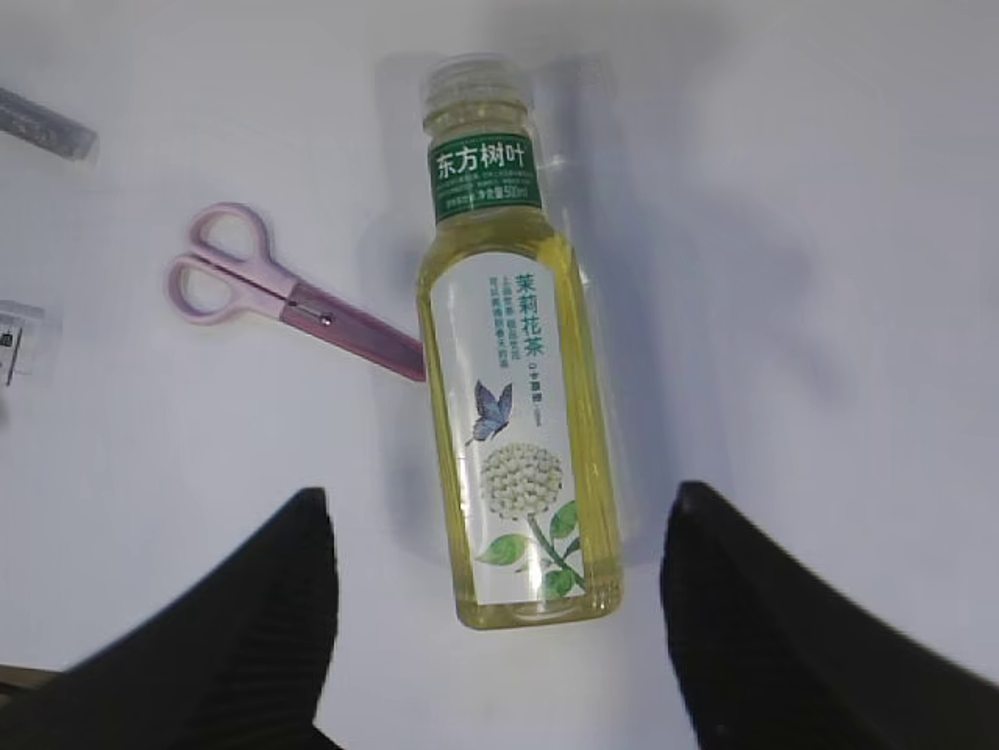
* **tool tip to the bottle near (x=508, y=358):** 13.9 centimeters
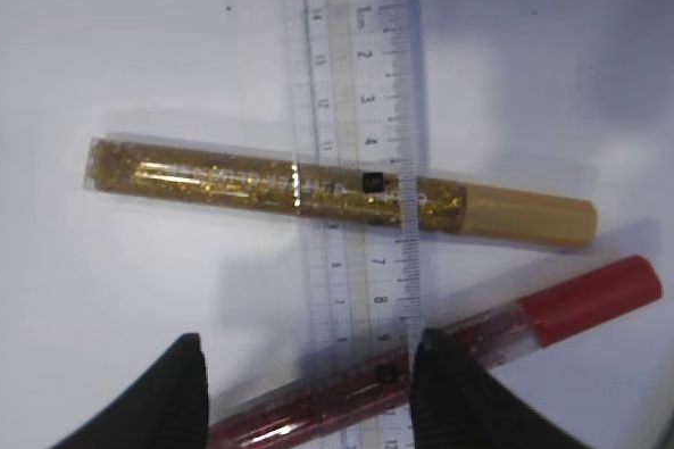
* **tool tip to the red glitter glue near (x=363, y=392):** 3.7 centimeters
